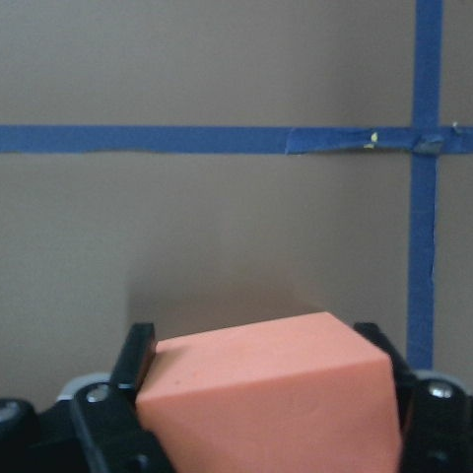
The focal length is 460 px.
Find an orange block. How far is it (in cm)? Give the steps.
Pixel: (291, 394)
Endpoints: (140, 392), (393, 392)
Span in pixels = 393 − 140 = 253 px
Real span ≈ 6.0 cm
Distance from the camera = focal length × real span ÷ span in pixels = 460 × 6.0 ÷ 253 = 10.9 cm
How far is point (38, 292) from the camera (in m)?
0.165
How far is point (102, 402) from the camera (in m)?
0.105
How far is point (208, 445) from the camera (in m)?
0.110
